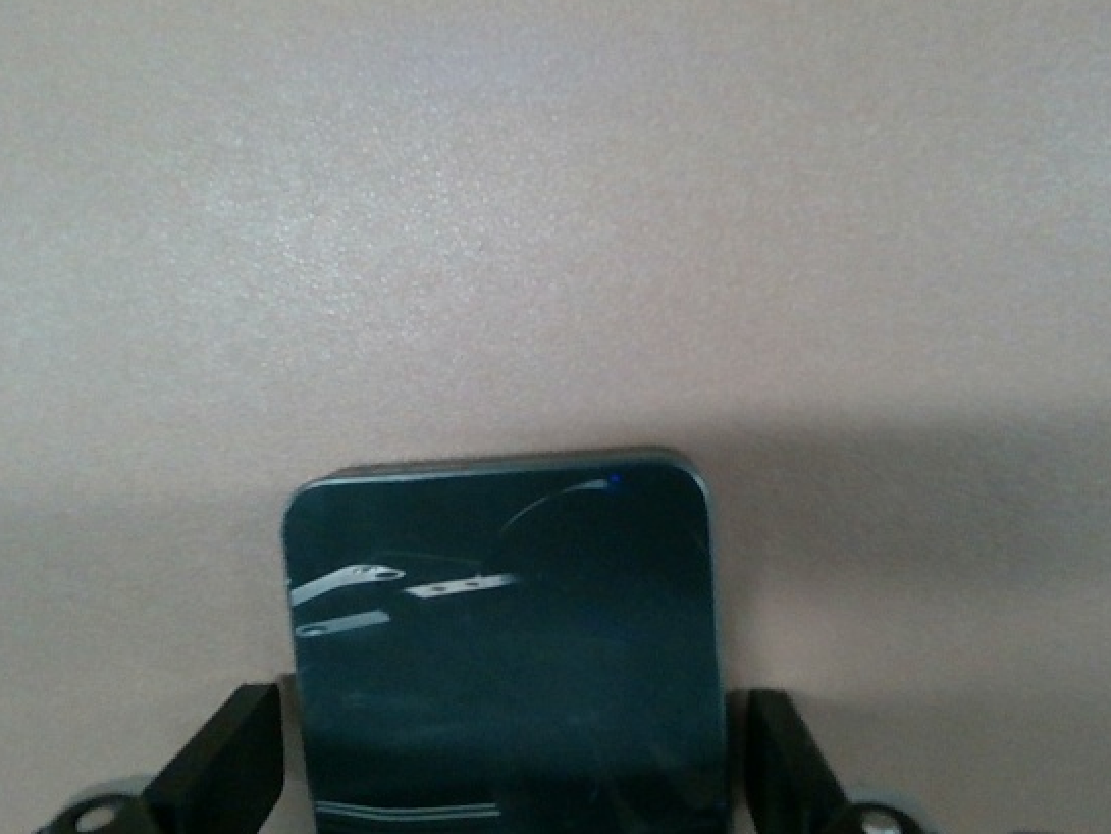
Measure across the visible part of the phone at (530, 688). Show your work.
Actual span: about 7.2 cm
Opposite edges: (302, 705), (719, 675)
Span in the image = sqrt((719 - 302)^2 + (705 - 675)^2) = 418 px
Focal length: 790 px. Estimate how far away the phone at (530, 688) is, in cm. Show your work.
Depth = focal length * actual span / span in the image = 790 * 7.2 / 418 = 13.6 cm
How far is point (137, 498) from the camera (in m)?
0.150
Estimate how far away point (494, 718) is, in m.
0.135
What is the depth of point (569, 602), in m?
0.132
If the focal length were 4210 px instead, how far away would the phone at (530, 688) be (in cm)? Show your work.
Depth = focal length * actual span / span in the image = 4210 * 7.2 / 418 = 72.5 cm
